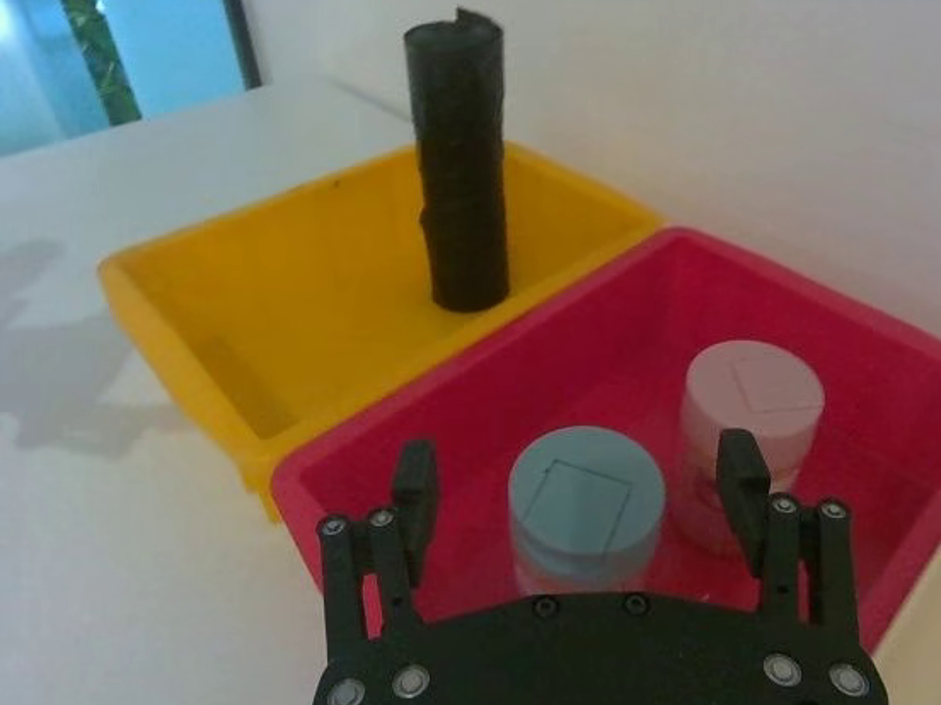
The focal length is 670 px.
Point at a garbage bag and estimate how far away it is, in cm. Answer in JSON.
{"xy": [459, 167], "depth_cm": 32.7}
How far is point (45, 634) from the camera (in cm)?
26.1
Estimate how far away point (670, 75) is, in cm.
38.7
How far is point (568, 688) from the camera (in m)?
0.099
